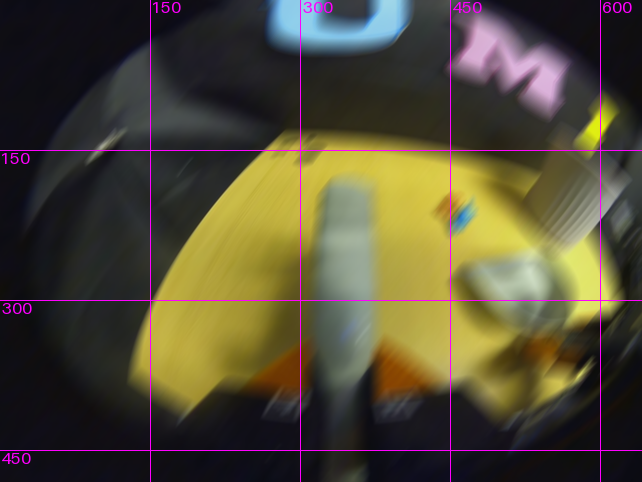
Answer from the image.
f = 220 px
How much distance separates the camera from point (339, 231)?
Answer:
133 mm
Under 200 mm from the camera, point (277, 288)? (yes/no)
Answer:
No
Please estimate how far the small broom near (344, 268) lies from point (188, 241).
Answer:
319 mm
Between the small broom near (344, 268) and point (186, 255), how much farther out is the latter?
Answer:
182 mm
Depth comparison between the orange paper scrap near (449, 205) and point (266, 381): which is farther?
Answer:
The orange paper scrap near (449, 205)
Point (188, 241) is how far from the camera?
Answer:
325 mm
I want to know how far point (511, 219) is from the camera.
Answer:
332 mm
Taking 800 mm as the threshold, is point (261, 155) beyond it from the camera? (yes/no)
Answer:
No
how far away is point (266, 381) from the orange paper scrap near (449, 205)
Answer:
397 mm
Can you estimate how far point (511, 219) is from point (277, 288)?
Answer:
494 mm
